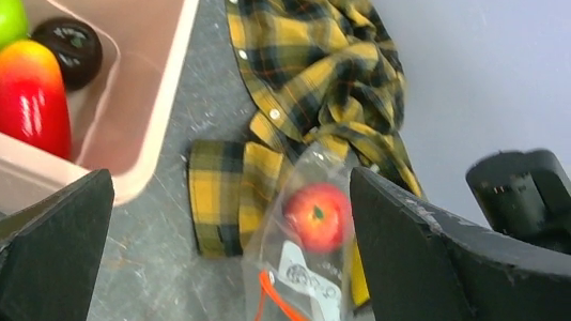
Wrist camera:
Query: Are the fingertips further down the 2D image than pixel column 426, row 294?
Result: no
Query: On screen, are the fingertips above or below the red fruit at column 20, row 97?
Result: below
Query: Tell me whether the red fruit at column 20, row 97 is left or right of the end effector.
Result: left
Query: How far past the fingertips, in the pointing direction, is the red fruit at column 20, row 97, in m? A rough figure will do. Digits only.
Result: 0.11
